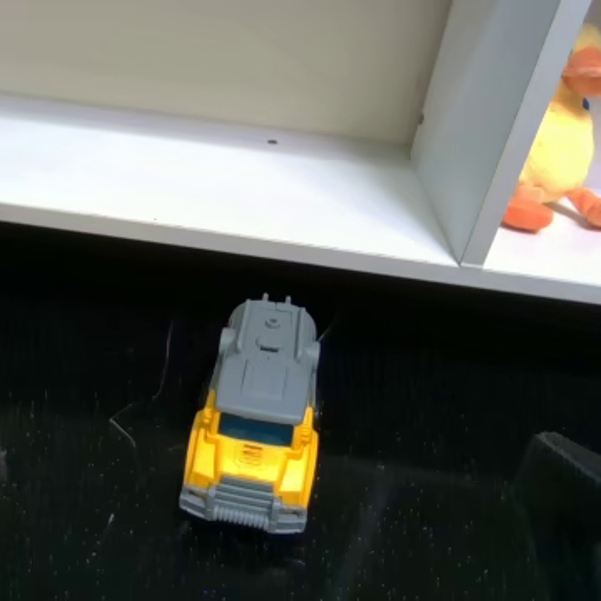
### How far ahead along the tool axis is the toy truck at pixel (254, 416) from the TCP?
About 119 millimetres.

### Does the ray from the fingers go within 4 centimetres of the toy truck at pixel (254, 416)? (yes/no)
no

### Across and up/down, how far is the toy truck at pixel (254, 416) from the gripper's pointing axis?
Right 3 millimetres; down 75 millimetres.

